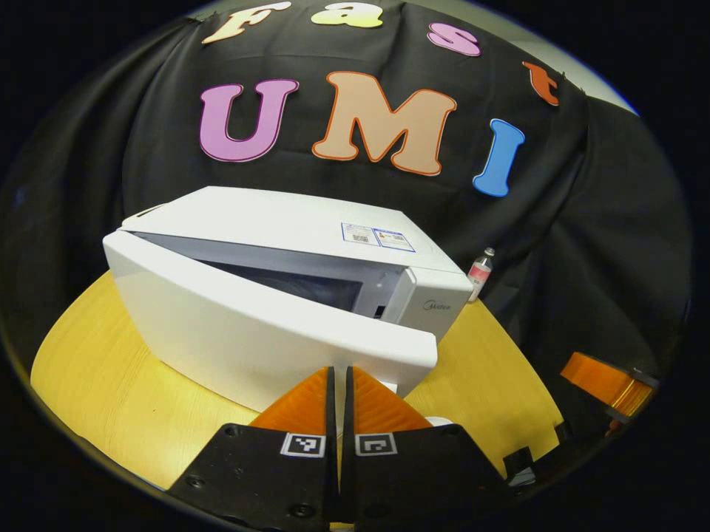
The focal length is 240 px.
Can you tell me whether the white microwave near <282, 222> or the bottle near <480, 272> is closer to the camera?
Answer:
white microwave
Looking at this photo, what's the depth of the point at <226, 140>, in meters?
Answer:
0.499
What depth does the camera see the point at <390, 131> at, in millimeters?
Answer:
506
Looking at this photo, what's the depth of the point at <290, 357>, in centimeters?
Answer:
14.4
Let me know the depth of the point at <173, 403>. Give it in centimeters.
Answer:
20.3
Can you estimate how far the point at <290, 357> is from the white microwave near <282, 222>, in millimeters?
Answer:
177
